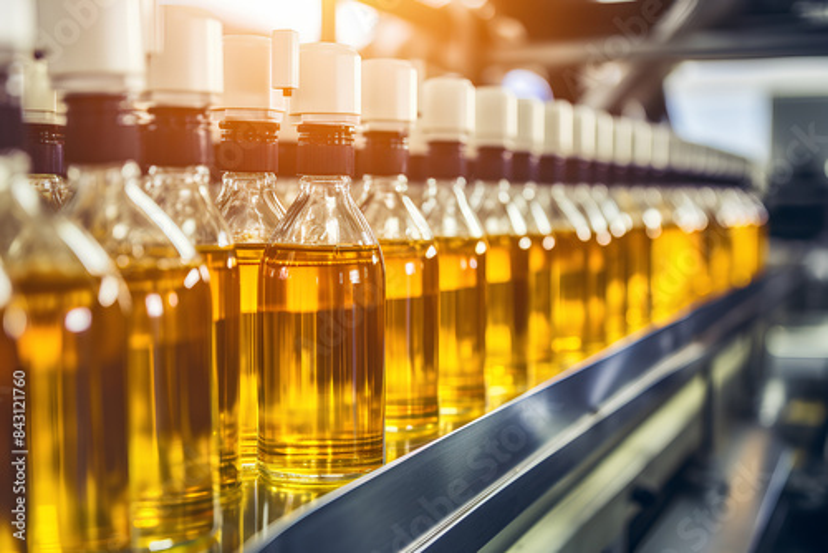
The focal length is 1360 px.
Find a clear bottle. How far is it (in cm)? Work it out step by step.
Location: (191, 192)
Endpoints: (171, 7), (237, 484)
Apparent size = sqrt((237 - 171)**2 + (484 - 7)**2) = 482 px
Physical size ~ 21.7 cm
Distance = focal length * physical size / apparent size = 1360 * 21.7 / 482 = 61.2 cm
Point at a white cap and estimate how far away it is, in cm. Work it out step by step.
Location: (187, 60)
Endpoints: (181, 105), (194, 9)
Apparent size = sqrt((194 - 181)**2 + (105 - 9)**2) = 97 px
Physical size ~ 4.2 cm
Distance = focal length * physical size / apparent size = 1360 * 4.2 / 97 = 58.9 cm
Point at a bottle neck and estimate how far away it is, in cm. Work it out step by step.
Location: (100, 129)
Endpoints: (67, 101), (133, 159)
Apparent size = sqrt((133 - 67)**2 + (159 - 101)**2) = 88 px
Physical size ~ 3.6 cm
Distance = focal length * physical size / apparent size = 1360 * 3.6 / 88 = 55.6 cm
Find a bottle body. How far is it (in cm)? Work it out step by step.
Location: (322, 341)
Endpoints: (318, 484), (325, 176)
Apparent size = sqrt((325 - 318)**2 + (484 - 176)**2) = 308 px
Physical size ~ 15.3 cm
Distance = focal length * physical size / apparent size = 1360 * 15.3 / 308 = 67.6 cm
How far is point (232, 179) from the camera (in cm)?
72.4
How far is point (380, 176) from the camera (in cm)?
77.5
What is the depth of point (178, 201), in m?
0.63
